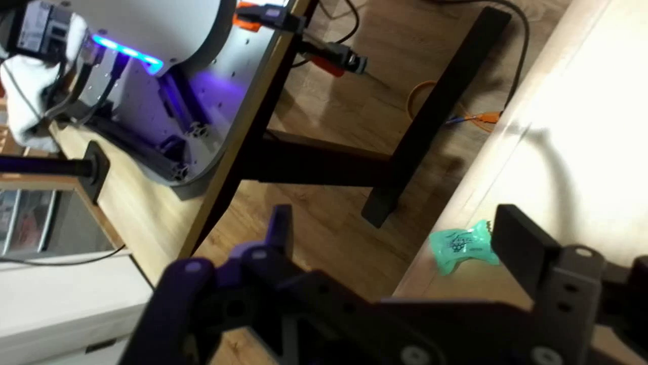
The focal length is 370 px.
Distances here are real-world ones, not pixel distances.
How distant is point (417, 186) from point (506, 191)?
85.8 centimetres

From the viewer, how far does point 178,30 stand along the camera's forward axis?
1.357ft

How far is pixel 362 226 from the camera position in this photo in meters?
1.238

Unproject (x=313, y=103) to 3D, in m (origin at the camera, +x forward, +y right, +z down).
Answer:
(1.379, -0.047, -0.298)

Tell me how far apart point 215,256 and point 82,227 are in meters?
1.298

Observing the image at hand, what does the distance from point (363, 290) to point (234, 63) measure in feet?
3.147

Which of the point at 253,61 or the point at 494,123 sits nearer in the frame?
the point at 253,61

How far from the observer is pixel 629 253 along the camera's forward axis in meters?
0.248

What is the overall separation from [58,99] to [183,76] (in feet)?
1.093

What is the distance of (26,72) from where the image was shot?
704 millimetres

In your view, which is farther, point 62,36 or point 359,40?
point 359,40

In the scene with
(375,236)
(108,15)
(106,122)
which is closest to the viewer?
(108,15)

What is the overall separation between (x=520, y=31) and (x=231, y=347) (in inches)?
61.19

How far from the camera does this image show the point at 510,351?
0.080 meters

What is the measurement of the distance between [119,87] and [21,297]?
128.6 centimetres

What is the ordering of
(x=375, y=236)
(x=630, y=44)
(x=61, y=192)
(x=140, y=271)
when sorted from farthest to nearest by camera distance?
1. (x=61, y=192)
2. (x=140, y=271)
3. (x=375, y=236)
4. (x=630, y=44)

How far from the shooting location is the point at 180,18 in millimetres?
407

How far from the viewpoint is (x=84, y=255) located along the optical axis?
5.699ft

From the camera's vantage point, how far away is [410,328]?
0.077 metres

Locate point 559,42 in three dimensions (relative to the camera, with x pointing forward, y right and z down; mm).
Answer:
(276, 173, -105)

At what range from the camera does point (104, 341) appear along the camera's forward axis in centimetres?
157.6

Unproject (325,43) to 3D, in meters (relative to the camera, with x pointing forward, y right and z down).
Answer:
(0.449, -0.001, -0.169)
